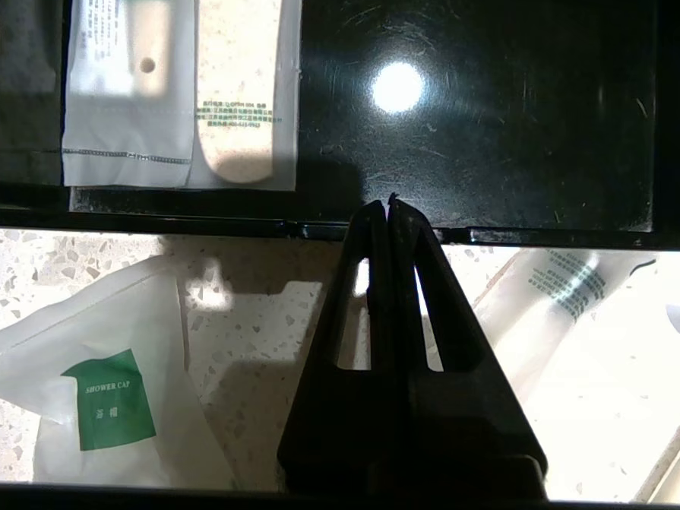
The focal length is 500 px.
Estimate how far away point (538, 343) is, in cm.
16.0
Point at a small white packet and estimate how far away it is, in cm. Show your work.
Position in the image: (128, 136)
Opposite edges: (68, 73), (193, 75)
Size in pixels = √((193 − 68)² + (75 − 73)²) = 125 px
Physical size ≈ 3.9 cm
Depth = focal length × physical size ÷ size in pixels = 500 × 3.9 ÷ 125 = 15.6 cm
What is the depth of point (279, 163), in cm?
15.8
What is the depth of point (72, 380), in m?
0.147
